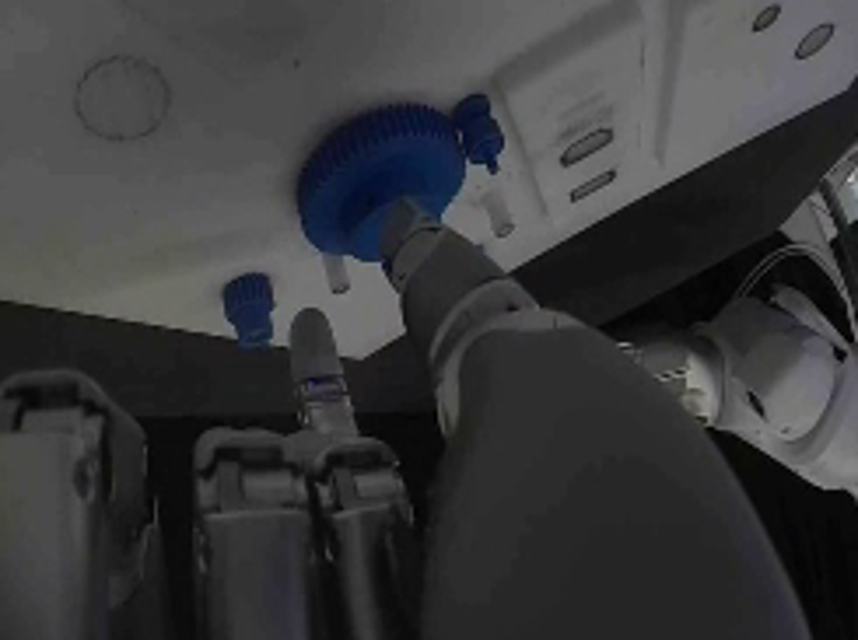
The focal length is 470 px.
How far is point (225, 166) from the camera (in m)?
0.126
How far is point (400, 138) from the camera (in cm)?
13.4
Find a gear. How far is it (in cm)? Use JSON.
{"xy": [386, 176], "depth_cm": 14.3}
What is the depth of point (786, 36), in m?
0.144
